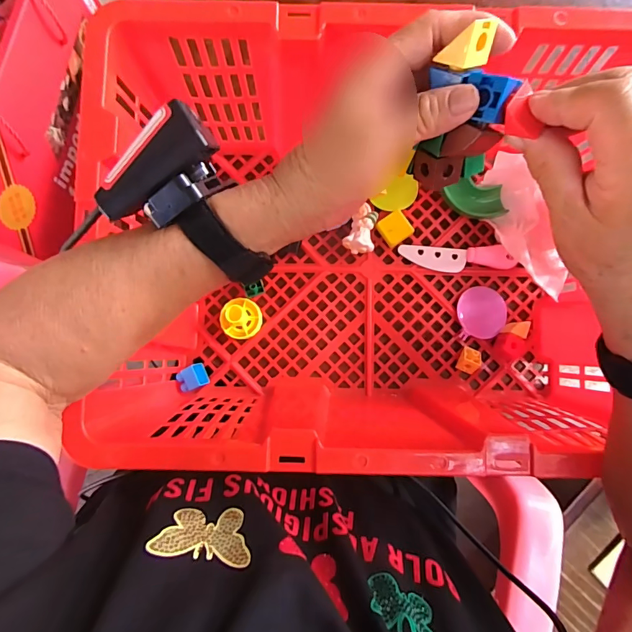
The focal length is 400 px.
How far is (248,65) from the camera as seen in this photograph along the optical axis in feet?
1.143

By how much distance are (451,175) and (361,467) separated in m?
0.201

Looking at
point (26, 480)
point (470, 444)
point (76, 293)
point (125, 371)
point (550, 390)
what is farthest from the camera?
point (550, 390)

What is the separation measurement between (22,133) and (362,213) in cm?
38.9

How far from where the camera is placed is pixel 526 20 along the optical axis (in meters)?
0.308

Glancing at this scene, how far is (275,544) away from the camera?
22.6 centimetres

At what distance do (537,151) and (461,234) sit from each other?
0.859 feet

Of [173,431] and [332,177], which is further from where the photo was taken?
[173,431]

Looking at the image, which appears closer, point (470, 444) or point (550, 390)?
point (470, 444)

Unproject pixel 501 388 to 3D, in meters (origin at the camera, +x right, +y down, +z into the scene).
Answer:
(0.203, 0.080, 0.436)

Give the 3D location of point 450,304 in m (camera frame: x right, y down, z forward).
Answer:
(0.149, -0.013, 0.442)

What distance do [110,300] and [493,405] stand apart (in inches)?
14.52

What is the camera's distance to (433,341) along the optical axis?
0.438 meters

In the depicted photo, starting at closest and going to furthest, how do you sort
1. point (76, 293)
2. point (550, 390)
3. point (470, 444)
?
point (76, 293) < point (470, 444) < point (550, 390)

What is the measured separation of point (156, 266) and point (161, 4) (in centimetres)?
23.1

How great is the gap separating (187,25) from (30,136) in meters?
0.268

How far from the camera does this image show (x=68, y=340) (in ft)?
0.734

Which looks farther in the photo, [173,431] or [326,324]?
[326,324]

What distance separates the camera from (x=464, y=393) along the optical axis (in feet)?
1.416

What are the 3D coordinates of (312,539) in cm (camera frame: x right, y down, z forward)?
(-0.2, 15.3, 27.2)

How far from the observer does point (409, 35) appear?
200mm

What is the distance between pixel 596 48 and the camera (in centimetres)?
32.4

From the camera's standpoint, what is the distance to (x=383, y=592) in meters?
0.240
